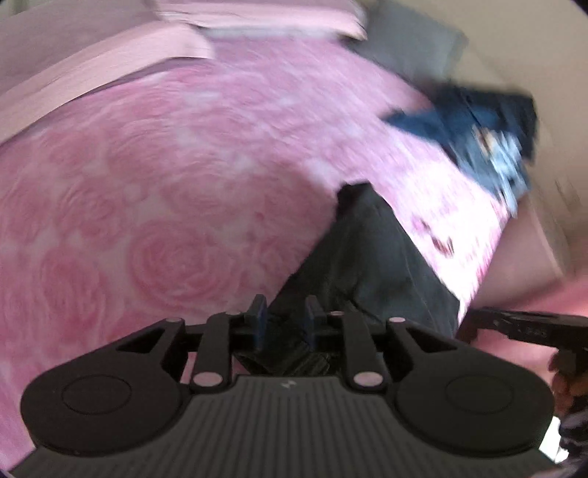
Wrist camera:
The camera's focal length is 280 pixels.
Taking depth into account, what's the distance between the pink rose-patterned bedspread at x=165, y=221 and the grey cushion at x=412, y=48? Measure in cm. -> about 100.7 centimetres
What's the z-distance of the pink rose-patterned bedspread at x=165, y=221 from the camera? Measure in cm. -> about 32.9 centimetres
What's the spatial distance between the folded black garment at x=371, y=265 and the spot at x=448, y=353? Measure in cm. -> about 25.3 centimetres
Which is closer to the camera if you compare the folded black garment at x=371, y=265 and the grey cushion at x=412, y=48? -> the folded black garment
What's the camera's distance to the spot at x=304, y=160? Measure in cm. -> about 46.2 centimetres
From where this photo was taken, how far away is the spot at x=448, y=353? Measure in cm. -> about 6.5 centimetres
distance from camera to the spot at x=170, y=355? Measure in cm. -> about 7.2 centimetres
